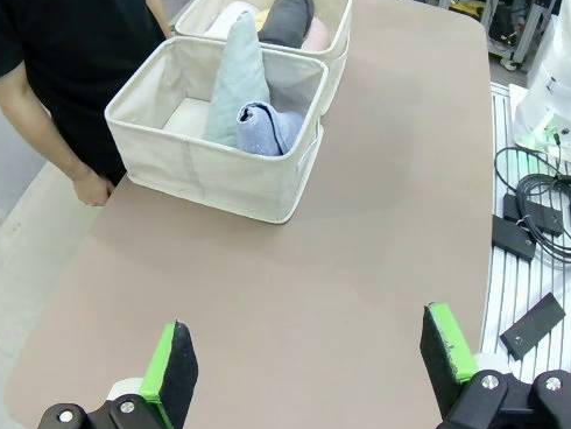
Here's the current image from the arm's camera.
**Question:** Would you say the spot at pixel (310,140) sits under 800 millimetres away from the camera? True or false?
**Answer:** true

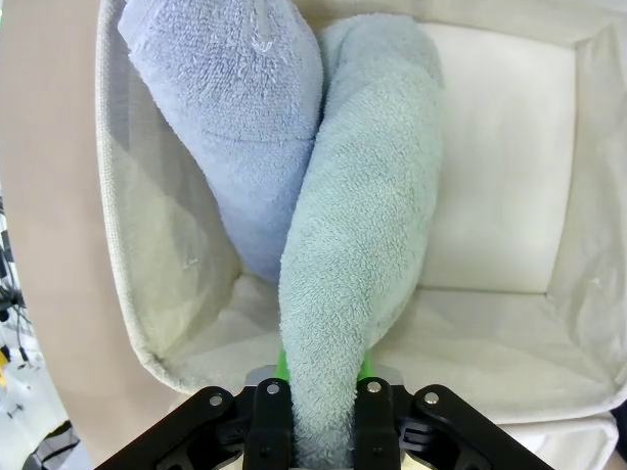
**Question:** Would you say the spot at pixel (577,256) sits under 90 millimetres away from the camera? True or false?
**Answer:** false

